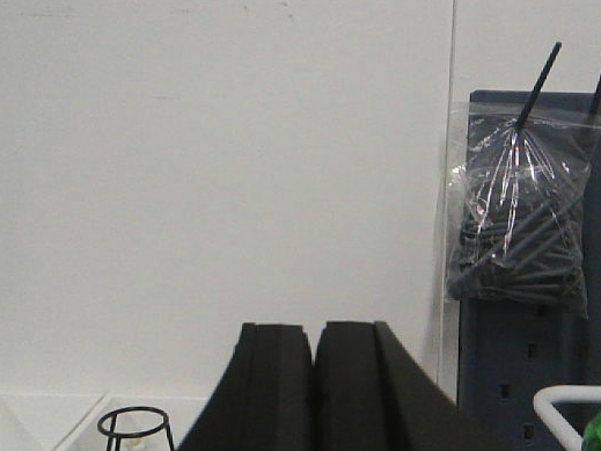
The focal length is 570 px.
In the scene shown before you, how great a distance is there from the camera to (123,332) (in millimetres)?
825

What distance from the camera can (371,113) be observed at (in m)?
0.80

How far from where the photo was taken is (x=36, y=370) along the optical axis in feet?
2.72

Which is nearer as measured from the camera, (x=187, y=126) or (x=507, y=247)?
(x=507, y=247)

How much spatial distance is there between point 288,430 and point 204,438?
0.039ft

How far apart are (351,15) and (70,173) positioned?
0.45 metres

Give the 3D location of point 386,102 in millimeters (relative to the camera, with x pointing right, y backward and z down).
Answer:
(121, -802, -174)

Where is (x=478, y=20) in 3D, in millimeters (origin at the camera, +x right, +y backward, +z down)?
(248, -789, -285)

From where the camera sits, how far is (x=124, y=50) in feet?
2.61

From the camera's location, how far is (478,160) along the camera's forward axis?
0.77m

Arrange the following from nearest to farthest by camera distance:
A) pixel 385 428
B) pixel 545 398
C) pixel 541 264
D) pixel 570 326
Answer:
pixel 385 428 < pixel 545 398 < pixel 541 264 < pixel 570 326

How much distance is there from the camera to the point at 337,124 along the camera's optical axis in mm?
804

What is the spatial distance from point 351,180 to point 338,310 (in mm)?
187

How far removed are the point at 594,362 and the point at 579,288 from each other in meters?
0.14

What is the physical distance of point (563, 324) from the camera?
2.584ft

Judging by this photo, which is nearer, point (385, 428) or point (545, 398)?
point (385, 428)

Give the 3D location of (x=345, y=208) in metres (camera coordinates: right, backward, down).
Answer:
(0.064, -0.812, -0.025)

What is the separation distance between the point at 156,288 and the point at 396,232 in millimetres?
349

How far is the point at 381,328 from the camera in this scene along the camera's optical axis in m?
0.12

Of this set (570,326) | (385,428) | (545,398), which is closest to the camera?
(385,428)

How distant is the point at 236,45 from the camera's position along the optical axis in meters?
0.80

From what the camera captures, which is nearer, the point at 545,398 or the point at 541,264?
the point at 545,398

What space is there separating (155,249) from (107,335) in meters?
0.14
